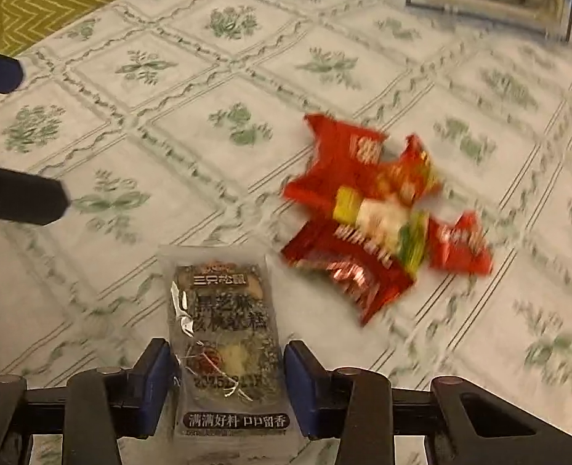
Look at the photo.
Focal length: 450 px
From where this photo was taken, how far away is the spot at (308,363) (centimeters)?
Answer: 11.4
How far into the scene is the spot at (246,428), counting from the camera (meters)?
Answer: 0.123
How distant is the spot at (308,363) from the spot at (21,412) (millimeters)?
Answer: 70
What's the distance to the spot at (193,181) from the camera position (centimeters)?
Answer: 22.8
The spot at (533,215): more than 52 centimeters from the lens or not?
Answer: No.
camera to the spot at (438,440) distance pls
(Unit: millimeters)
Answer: 76
